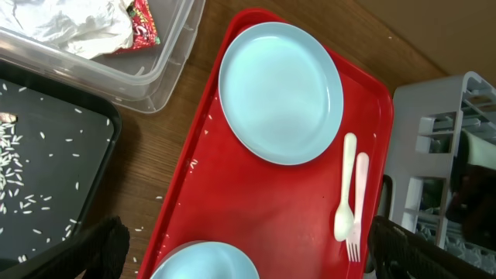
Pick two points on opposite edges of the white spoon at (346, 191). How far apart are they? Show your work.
Physical size ≈ 15.8 cm
Endpoints: (341, 241), (353, 134)
Size in pixels = sqrt((353 - 341)^2 + (241 - 134)^2) = 108 px
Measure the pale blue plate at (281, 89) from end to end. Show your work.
Physical size ≈ 18.7 cm
Endpoints: (258, 25), (304, 162)
Size in pixels = sqrt((304 - 258)^2 + (162 - 25)^2) = 145 px
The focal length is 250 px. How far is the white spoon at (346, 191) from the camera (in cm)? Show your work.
Distance = focal length * physical size / size in pixels = 250 * 15.8 / 108 = 36.6 cm
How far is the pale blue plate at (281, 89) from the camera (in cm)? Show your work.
Distance = focal length * physical size / size in pixels = 250 * 18.7 / 145 = 32.2 cm
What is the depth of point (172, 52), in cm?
29.0
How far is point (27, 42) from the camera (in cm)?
21.5
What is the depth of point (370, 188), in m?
0.386
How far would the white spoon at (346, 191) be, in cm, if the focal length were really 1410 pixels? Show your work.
Distance = focal length * physical size / size in pixels = 1410 * 15.8 / 108 = 206.3 cm
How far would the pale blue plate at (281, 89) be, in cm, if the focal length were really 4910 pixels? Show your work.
Distance = focal length * physical size / size in pixels = 4910 * 18.7 / 145 = 633.2 cm
